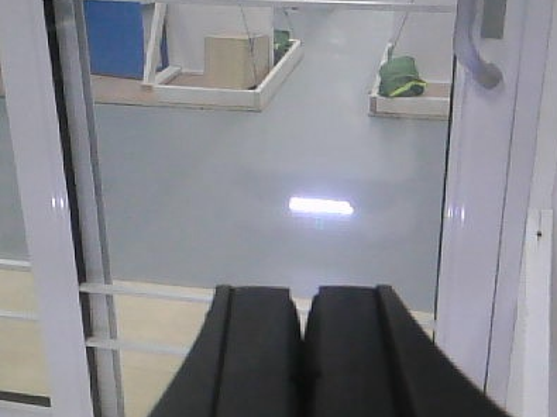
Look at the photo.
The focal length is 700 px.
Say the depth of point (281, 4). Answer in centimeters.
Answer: 91.2 centimeters
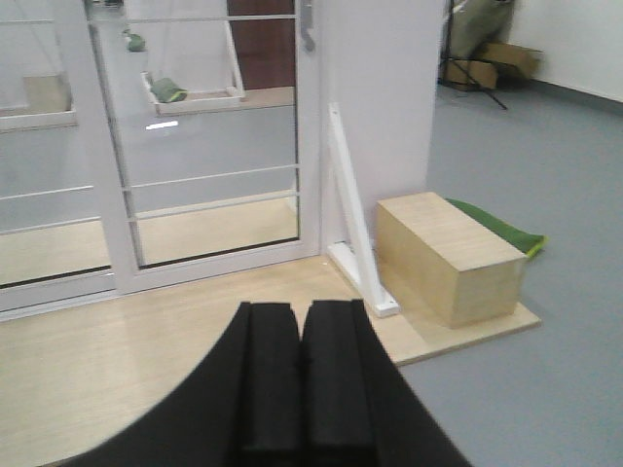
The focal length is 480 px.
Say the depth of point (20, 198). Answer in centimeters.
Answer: 138.6 centimeters
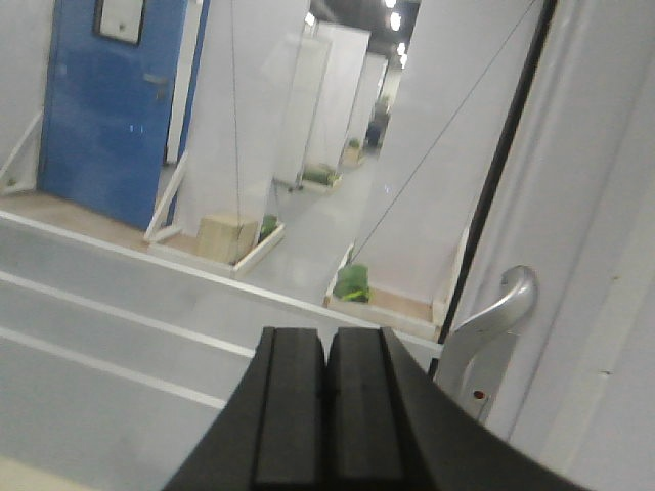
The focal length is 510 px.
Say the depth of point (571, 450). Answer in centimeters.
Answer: 44.8 centimeters
